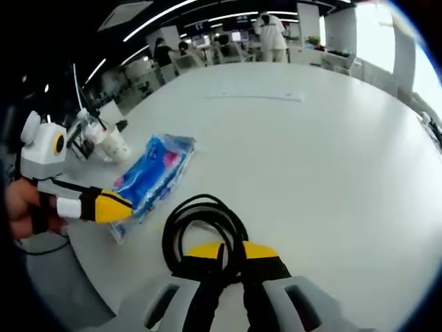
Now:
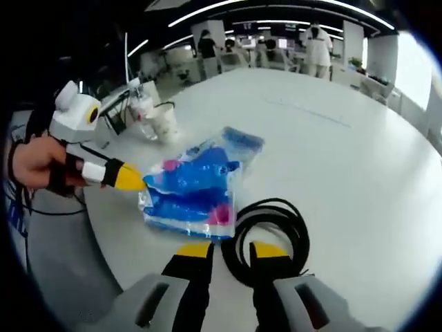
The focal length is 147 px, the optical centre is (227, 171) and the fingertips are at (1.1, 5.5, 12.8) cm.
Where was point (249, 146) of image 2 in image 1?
[182, 148]
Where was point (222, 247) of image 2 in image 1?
[164, 256]
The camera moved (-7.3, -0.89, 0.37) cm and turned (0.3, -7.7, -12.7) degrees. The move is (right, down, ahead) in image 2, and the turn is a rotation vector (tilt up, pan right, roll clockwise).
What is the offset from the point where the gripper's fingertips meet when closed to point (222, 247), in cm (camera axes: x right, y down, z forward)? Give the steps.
Same point in image 1: (164, 256)
Lens distortion: too large to triangulate
Depth by eye ≈ 15.8 cm
Right of the camera ≈ -0.7 cm
Down from the camera ≈ 9.1 cm
Offset = (right, down, depth) − fingertips = (-0.7, 9.1, 15.8) − (1.1, 5.5, 12.8) = (-1.8, 3.6, 3.0) cm
Between the fingers? no
